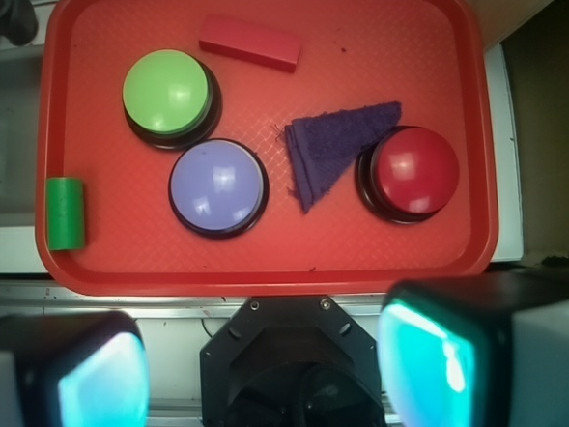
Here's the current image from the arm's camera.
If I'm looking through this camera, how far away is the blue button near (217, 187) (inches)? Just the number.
9.9
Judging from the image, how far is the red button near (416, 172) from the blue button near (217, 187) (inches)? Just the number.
6.3
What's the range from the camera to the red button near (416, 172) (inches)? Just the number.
10.3
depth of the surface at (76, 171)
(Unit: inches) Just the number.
10.7
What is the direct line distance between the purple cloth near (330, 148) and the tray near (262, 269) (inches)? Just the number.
4.8
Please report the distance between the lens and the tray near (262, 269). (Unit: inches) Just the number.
11.2
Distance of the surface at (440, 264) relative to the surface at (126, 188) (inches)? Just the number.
11.6
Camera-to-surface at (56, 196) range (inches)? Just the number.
9.7
